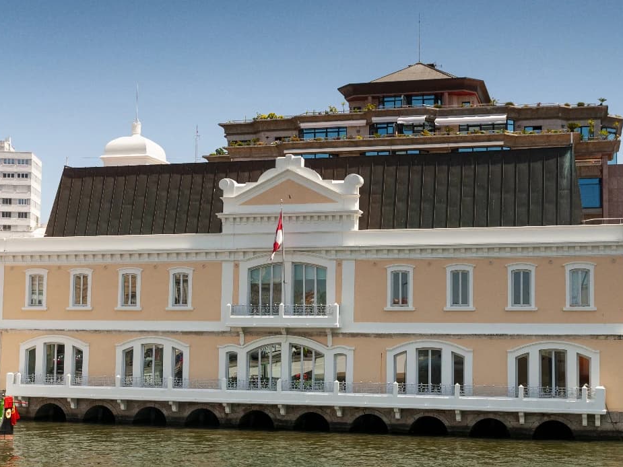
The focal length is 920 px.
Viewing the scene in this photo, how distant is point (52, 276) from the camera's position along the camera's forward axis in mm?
51904

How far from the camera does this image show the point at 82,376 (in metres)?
50.6

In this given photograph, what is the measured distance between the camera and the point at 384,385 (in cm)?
4554

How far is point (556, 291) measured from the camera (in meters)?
43.6

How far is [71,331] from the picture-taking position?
168 ft

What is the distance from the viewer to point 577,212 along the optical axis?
4545 cm

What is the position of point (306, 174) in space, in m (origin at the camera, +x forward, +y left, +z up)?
(47.60, 0.24, 3.05)

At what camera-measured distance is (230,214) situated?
4877 cm

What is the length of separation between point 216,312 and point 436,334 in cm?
1178

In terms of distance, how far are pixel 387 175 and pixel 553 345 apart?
12746mm

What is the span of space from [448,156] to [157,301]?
1747cm

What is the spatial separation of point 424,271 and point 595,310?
8375mm

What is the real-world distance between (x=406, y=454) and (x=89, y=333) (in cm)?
2034

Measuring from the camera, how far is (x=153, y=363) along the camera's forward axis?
49.7 metres

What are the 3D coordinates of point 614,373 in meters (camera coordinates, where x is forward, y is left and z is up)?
(42.24, -14.07, -6.52)

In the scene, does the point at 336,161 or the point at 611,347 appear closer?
the point at 611,347

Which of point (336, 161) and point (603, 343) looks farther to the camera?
point (336, 161)

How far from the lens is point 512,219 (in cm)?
4604

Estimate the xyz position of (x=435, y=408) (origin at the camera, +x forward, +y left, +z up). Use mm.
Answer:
(43694, -5919, -8347)

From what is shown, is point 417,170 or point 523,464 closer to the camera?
point 523,464

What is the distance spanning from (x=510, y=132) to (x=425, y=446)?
44191mm
